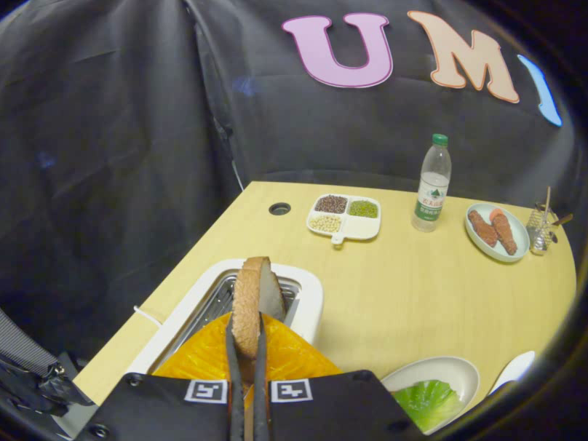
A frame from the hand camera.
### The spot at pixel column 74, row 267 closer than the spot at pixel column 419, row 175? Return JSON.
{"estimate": true}

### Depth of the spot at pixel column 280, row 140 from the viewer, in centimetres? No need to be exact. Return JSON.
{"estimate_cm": 79}

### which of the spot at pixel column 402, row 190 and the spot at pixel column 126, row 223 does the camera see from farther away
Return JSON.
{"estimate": "spot at pixel column 402, row 190"}

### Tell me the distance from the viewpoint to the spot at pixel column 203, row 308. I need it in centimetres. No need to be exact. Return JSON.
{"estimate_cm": 18}

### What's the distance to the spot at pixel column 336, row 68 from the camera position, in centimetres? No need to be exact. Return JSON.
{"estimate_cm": 60}

